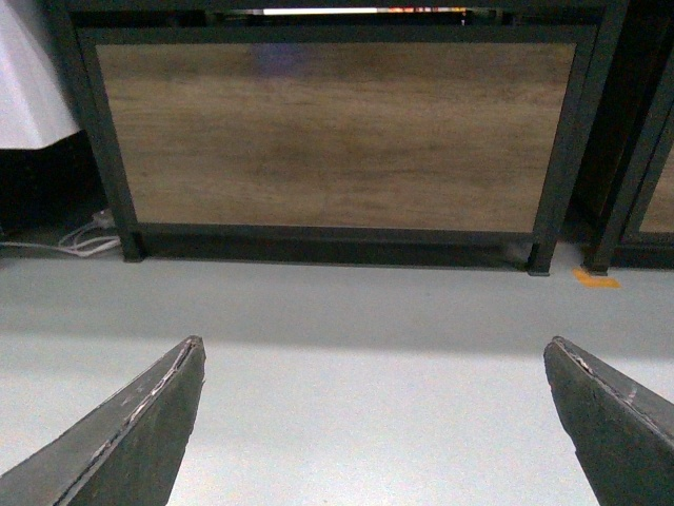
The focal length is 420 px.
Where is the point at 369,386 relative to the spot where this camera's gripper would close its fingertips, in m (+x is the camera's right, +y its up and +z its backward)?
(0.050, -0.206, -0.649)

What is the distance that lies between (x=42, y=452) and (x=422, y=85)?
34.28 inches

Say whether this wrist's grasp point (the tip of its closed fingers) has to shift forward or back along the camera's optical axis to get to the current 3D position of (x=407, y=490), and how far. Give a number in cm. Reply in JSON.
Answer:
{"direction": "forward", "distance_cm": 48.3}

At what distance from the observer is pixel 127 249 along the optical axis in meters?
1.093

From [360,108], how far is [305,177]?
194 millimetres

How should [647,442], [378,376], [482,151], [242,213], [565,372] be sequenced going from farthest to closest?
[242,213] > [482,151] > [378,376] > [565,372] > [647,442]

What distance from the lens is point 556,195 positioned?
934mm

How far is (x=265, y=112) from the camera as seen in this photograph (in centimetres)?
87.1

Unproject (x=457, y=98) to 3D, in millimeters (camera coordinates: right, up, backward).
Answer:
(240, 317, -829)

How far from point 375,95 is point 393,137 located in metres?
0.096

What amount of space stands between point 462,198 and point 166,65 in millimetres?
682

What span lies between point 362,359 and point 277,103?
54.2cm

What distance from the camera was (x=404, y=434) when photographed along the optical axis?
26.16 inches

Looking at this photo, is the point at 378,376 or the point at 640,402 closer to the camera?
the point at 640,402

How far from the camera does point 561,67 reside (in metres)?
0.795

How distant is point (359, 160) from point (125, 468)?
2.901ft

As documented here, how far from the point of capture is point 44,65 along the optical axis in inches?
33.84

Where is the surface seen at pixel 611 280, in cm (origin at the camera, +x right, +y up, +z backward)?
(67.4, -5.5, -102.1)

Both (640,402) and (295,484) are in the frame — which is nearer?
(640,402)

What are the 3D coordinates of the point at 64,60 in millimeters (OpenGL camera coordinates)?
(-566, 411, -863)

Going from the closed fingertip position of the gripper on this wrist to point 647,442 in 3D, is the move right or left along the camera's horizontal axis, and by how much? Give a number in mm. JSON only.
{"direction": "right", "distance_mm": 45}

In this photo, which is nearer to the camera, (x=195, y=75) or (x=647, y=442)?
(x=647, y=442)

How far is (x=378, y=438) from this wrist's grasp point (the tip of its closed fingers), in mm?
620

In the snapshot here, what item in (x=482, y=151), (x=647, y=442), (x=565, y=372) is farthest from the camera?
(x=482, y=151)

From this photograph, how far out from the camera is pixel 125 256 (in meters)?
1.106

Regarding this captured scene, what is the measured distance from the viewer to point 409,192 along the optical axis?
940 millimetres

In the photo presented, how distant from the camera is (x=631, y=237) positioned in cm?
100.5
